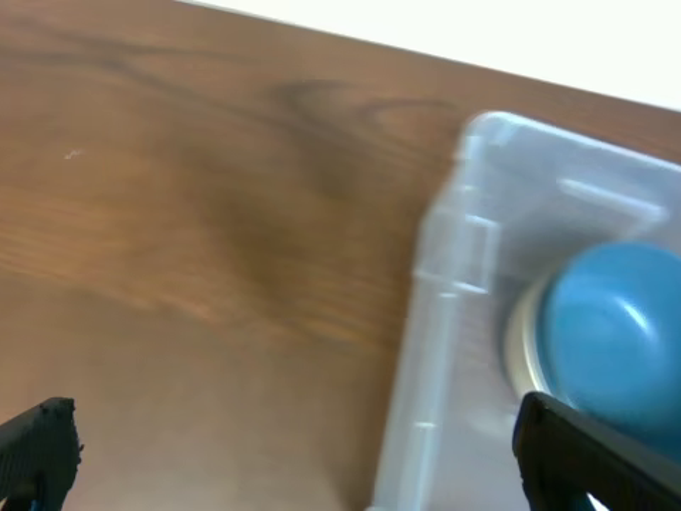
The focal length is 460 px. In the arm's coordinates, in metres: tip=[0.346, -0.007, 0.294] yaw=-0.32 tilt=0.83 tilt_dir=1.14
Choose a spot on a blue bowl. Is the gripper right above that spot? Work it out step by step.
Blue bowl: pixel (639, 318)
Going straight down, the gripper lands at: (240, 428)
Gap right in the image: about 0.336 m
Gap up in the image: about 0.089 m
Image right, in the arm's axes = (cos(yaw), sin(yaw)) = (cos(-0.32), sin(-0.32)) = (0.949, -0.315)
Image up, in the arm's axes = (-sin(yaw), cos(yaw)) = (0.315, 0.949)
Move = gap right * image right + gap up * image up = 0.336 * (0.949, -0.315) + 0.089 * (0.315, 0.949) = (0.347, -0.021) m
Goal = tip + move = (0.346, -0.007) + (0.347, -0.021) = (0.693, -0.028) m
Length of the move = sqrt(0.347^2 + (-0.021)^2) = 0.348 m
Lined up (within 0.02 m)? 0.348 >= 0.02, so no
